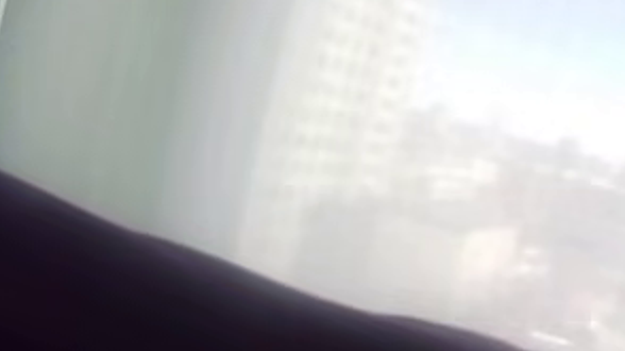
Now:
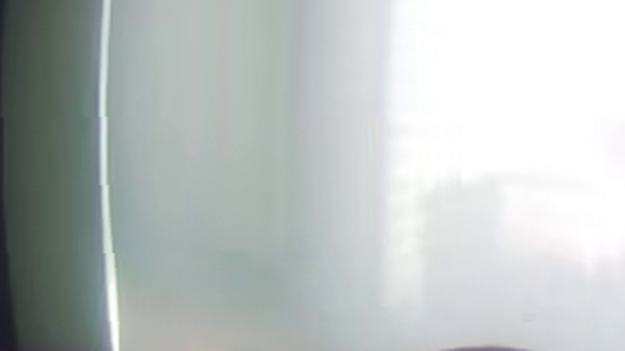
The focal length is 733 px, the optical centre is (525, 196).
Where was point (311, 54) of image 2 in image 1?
[204, 36]
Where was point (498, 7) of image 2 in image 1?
[401, 22]
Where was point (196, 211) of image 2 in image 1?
[63, 177]
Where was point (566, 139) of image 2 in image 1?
[444, 172]
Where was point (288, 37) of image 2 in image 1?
[185, 14]
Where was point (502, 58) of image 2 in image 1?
[395, 76]
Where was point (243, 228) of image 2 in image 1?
[104, 204]
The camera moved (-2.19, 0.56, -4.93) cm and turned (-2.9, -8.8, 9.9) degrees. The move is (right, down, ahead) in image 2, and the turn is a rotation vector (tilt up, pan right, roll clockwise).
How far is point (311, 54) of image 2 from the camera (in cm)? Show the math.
In image 1: (204, 36)
Lens distortion: too large to triangulate
Estimated depth ~ 104.7 cm
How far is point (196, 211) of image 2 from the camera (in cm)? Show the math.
In image 1: (63, 177)
Lens distortion: too large to triangulate
Estimated depth ~ 117.9 cm
